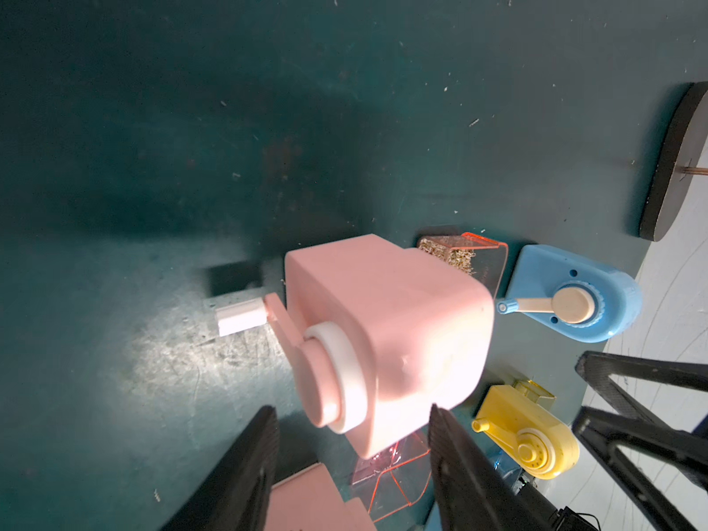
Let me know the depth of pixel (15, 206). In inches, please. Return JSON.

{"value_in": 3.5}

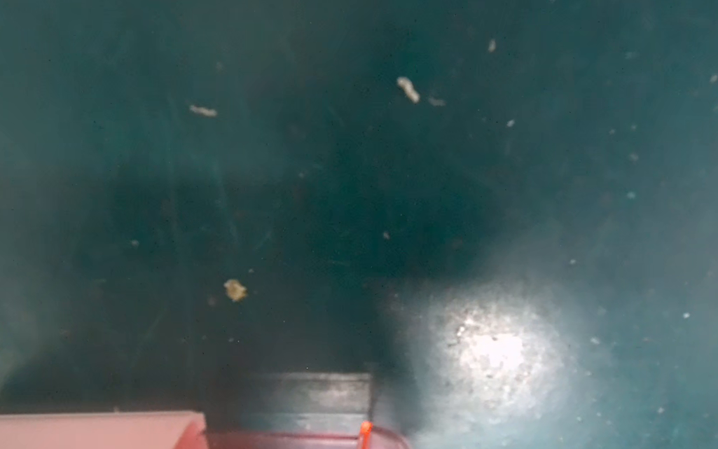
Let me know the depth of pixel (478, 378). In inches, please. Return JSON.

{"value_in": 4.1}

